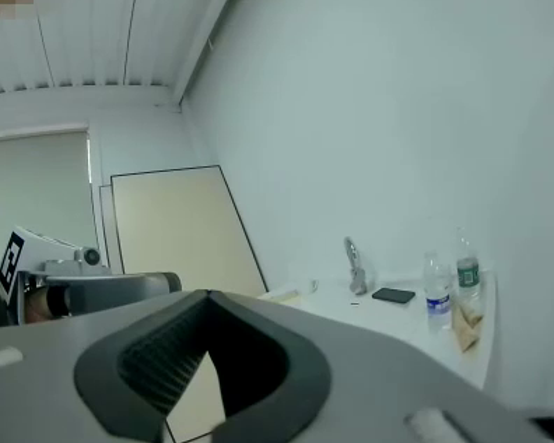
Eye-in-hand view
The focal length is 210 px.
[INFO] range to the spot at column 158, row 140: 5.6 ft
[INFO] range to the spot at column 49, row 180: 3.7 ft
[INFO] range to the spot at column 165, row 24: 3.6 ft
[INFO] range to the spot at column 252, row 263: 5.1 ft
